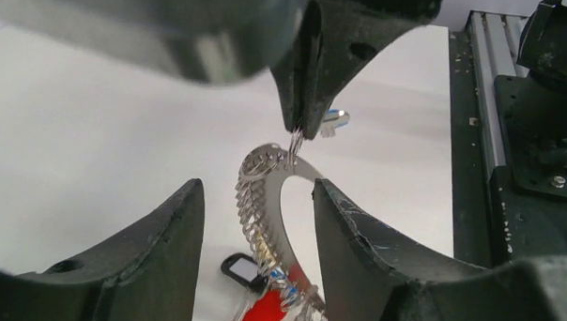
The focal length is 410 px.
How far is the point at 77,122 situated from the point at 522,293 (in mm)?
487

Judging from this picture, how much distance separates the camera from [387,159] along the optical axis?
409 mm

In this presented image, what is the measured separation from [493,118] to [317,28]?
0.401 meters

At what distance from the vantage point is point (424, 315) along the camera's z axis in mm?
52

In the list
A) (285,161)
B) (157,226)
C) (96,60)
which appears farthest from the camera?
(96,60)

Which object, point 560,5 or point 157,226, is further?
point 560,5

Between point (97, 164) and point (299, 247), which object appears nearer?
point (299, 247)

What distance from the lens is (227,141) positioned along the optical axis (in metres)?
0.426

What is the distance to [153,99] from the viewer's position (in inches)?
18.96

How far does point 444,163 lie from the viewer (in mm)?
406

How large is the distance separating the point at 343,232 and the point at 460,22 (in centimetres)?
69.1

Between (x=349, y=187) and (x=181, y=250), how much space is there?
28.9 centimetres

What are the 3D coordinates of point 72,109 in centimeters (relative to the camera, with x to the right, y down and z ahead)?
(-25.1, -6.1, 46.6)

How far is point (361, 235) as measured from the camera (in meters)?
0.094

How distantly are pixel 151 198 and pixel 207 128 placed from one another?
0.109 meters

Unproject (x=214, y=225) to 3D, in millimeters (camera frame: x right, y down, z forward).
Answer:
(-59, 55, 346)

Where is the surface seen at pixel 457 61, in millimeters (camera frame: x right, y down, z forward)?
(239, -137, 561)

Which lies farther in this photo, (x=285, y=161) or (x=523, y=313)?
(x=285, y=161)

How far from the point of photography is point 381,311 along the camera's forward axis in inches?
2.68

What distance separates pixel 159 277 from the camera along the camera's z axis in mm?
84

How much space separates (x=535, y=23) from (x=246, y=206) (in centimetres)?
30.9

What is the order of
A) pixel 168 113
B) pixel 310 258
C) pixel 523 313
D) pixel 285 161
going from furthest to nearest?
pixel 168 113
pixel 310 258
pixel 285 161
pixel 523 313

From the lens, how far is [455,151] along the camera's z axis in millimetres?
425
